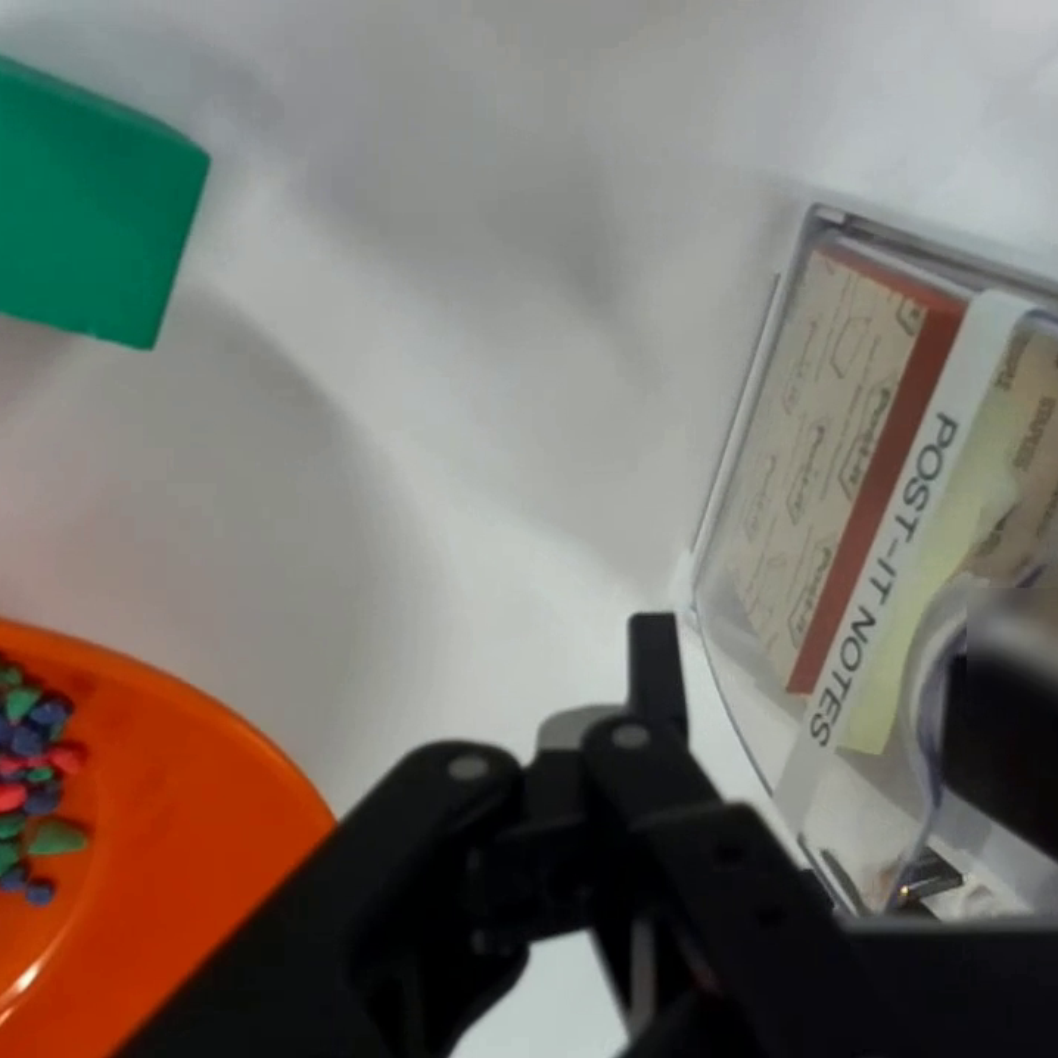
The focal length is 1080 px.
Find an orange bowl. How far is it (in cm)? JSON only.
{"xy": [205, 815], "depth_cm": 19.9}
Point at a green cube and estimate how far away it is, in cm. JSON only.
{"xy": [61, 181], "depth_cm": 14.1}
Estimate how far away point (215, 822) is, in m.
0.20
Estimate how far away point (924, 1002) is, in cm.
8.7
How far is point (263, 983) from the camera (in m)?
0.09
